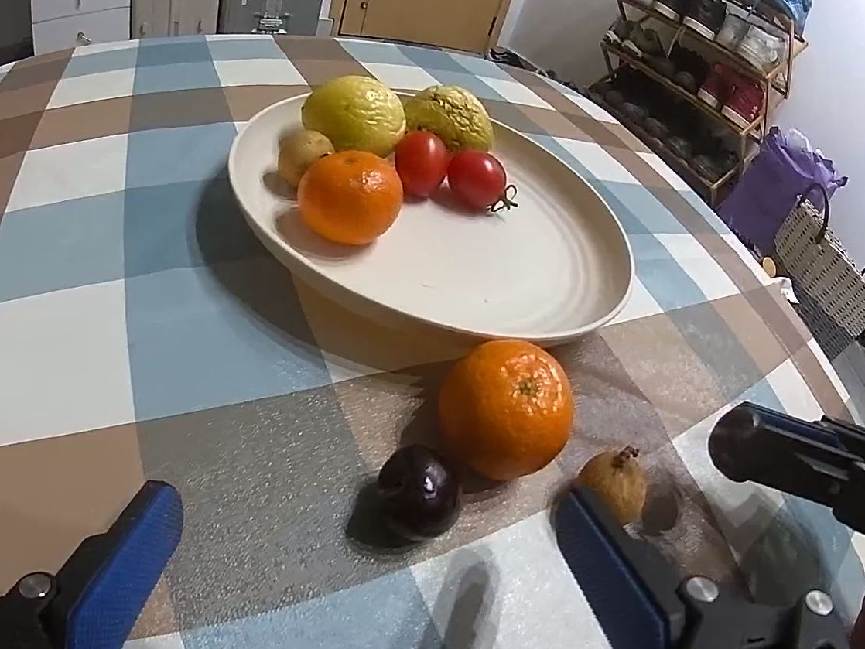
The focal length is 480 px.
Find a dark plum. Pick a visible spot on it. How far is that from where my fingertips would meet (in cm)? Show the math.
Where the fingertips would meet: at (366, 475), depth ≈ 13.1 cm
Dark plum: at (419, 493), depth ≈ 11.8 cm
Ahead = object depth - fingertip depth = 11.8 - 13.1 = -1.3 cm
Right of the fingertips ≈ 1.4 cm
Down from the fingertips ≈ 0.2 cm
Distance = √(ahead² + right² + down²) = √((-1.3)² + 1.4² + 0.2²) = 1.9 cm
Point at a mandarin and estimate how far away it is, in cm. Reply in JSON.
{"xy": [351, 197], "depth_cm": 17.5}
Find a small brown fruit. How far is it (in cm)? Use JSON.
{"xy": [617, 482], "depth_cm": 13.2}
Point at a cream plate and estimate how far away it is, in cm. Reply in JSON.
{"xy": [535, 300], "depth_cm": 20.4}
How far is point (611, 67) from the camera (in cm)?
148.9
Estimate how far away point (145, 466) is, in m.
0.126
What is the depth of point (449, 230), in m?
0.222
